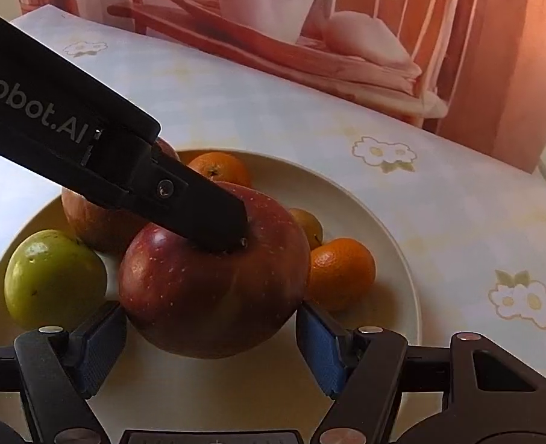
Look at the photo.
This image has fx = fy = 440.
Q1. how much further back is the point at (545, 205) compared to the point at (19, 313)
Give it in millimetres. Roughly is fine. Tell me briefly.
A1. 108 mm.

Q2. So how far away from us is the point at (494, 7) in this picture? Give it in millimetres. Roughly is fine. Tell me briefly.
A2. 324 mm, roughly.

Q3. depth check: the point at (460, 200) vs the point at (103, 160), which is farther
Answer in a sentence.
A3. The more distant is the point at (460, 200).

